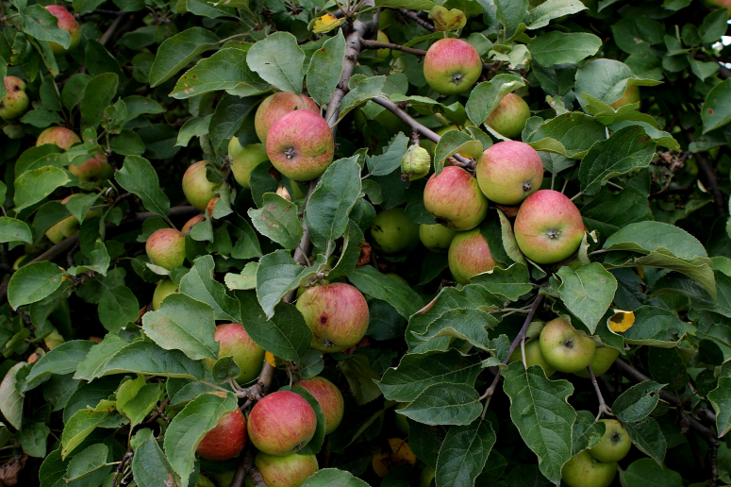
The distance of the apple with stem at (x=281, y=424) from the spot at pixel (x=672, y=252) is about 37.7 centimetres.
The apple with stem at (x=281, y=424) lies at roughly 65.9 centimetres from the camera.
The spot at pixel (x=137, y=393) appears at a camera distance of 75.7 centimetres.
The scene depth at the apple at (x=334, y=315) is 70.6 centimetres.
The z-distance from the camera to the spot at pixel (x=506, y=8) is 85.4 centimetres.
Going straight from the apple at (x=334, y=315) to the spot at pixel (x=635, y=404) covers 31.2 centimetres.
The spot at pixel (x=635, y=404) appears at a camera distance of 76.6 centimetres.
